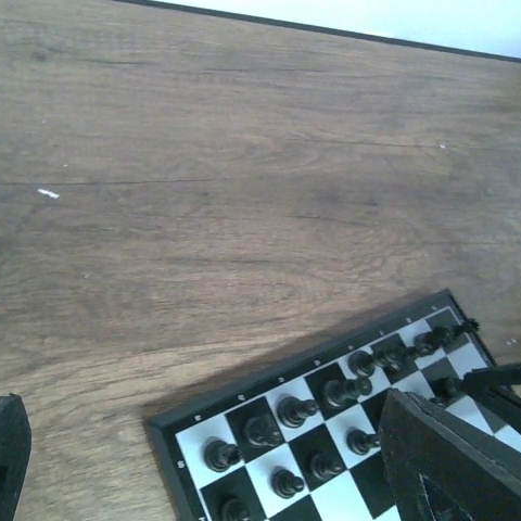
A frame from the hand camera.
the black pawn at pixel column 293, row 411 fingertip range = 191 mm
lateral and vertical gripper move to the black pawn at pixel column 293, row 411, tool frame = right: 57 mm, down: 126 mm
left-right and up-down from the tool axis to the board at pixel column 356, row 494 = right: 96 mm, down: 172 mm
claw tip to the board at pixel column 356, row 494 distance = 226 mm
